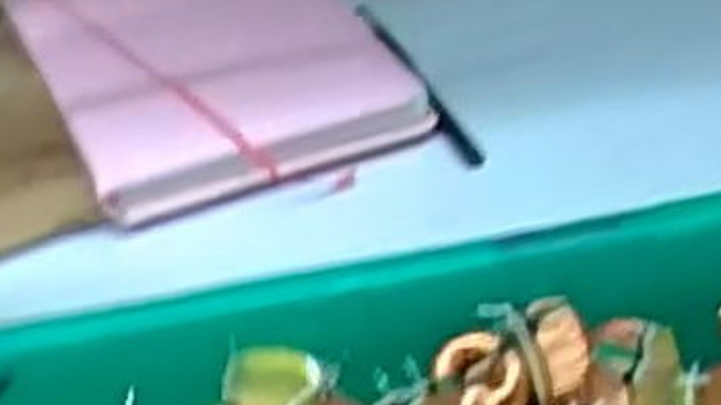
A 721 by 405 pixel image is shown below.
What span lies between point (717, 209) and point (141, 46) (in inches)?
11.45

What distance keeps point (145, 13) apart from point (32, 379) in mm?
284

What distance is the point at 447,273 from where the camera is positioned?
0.36 m

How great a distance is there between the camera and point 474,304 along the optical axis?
0.36 meters

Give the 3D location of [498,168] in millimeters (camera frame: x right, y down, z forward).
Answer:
(58, -14, 529)

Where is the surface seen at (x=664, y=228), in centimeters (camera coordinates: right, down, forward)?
(8.8, 0.8, 37.1)

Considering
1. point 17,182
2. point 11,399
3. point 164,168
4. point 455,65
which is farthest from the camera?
point 455,65

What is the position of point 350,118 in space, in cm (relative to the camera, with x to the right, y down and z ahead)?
(-0.4, -3.4, 51.8)

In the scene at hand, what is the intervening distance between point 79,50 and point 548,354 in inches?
12.08

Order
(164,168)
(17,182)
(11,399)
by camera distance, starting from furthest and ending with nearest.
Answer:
(17,182), (164,168), (11,399)

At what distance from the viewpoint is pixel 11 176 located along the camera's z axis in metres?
0.55

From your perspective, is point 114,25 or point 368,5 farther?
point 368,5

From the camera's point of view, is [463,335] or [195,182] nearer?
[463,335]

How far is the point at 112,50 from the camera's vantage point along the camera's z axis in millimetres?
566

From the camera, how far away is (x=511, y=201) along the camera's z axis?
1.639 ft

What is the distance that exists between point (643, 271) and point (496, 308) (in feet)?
0.16

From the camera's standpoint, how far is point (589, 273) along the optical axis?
0.37m

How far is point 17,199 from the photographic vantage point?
1.762ft

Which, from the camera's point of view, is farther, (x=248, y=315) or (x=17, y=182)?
(x=17, y=182)

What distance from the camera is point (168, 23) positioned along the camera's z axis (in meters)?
0.58

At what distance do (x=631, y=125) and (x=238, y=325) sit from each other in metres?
0.28

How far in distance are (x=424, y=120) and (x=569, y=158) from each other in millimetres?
63

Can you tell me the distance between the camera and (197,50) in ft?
1.83
